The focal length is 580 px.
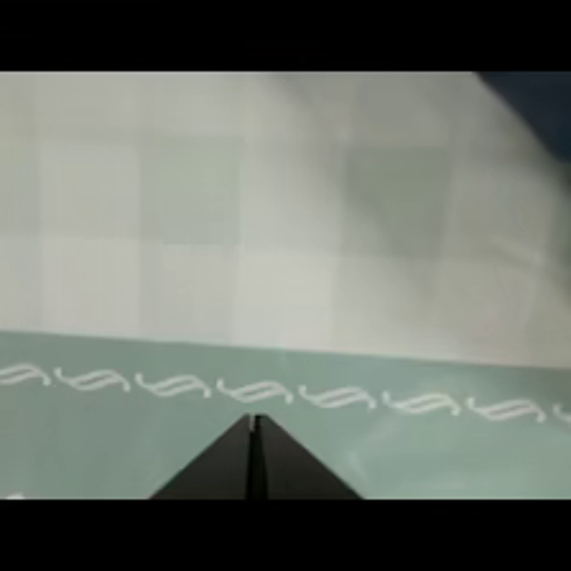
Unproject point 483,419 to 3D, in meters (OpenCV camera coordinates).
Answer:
(0.103, 0.045, 0.257)

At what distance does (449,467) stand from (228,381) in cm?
10.8

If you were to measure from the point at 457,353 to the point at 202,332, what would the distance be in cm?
11.0

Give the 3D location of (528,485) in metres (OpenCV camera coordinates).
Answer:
(0.126, 0.076, 0.264)

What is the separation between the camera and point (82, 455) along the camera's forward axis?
10.93 inches

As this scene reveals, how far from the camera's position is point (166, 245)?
0.24 metres

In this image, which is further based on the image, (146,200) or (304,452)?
(146,200)

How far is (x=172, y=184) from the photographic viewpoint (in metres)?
0.24

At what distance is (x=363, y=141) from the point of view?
22.7 centimetres

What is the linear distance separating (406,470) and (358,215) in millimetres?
118

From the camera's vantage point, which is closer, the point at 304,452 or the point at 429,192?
the point at 304,452

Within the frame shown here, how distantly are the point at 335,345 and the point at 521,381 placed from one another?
0.08m

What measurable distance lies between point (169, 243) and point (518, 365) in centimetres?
15.6

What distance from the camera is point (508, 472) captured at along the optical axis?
263mm

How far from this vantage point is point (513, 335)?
245mm

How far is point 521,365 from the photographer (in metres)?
0.25

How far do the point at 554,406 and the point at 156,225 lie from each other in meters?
0.19

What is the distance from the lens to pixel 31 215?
243 millimetres

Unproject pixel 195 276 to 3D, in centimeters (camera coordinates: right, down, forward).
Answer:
(-2.2, -1.7, 24.7)

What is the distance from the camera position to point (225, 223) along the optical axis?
24.0cm
